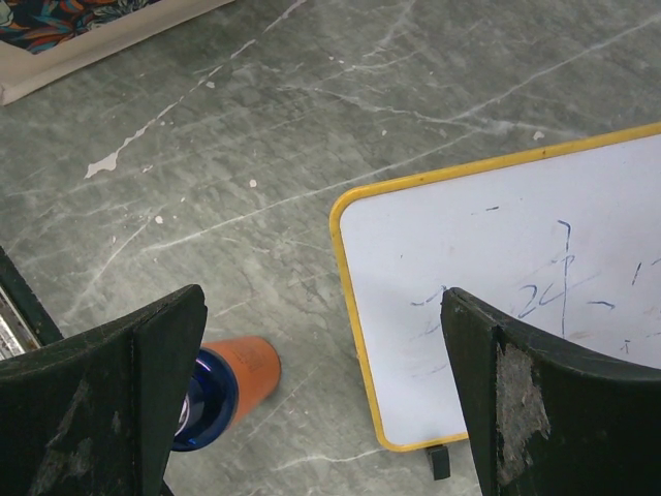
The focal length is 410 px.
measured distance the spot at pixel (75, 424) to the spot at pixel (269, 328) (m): 0.288
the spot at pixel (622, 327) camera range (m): 0.278
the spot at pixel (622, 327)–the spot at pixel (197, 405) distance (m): 0.279
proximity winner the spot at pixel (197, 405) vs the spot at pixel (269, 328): spot at pixel (197, 405)
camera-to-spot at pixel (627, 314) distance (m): 0.274
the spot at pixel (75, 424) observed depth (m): 0.073
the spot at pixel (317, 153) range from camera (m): 0.381
